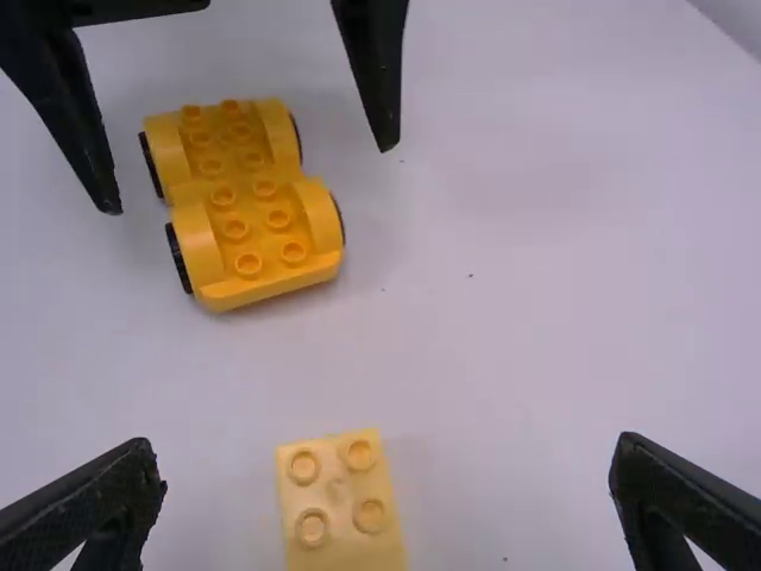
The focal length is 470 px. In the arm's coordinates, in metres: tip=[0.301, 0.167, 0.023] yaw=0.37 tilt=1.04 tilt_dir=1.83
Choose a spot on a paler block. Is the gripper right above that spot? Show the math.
Paler block: at (341, 526)
Going straight down, the gripper lands at: (358, 498)
Gap right in the image ≈ -0.004 m
Gap up in the image ≈ -0.007 m
Image right, in the arm's axes = (cos(yaw), sin(yaw)) = (cos(0.37), sin(0.37)) = (0.932, 0.362)
Image up, in the arm's axes = (-sin(yaw), cos(yaw)) = (-0.362, 0.932)
Move = gap right × image right + gap up × image up = -0.004 × (0.932, 0.362) + (-0.007) × (-0.362, 0.932) = (-0.001, -0.008) m
New position = tip + move = (0.301, 0.167) + (-0.001, -0.008) = (0.300, 0.159) m
Distance to move = √((-0.001)² + (-0.008)²) = 0.008 m
Lined up (within 0.02 m)? 0.008 < 0.02, so yes
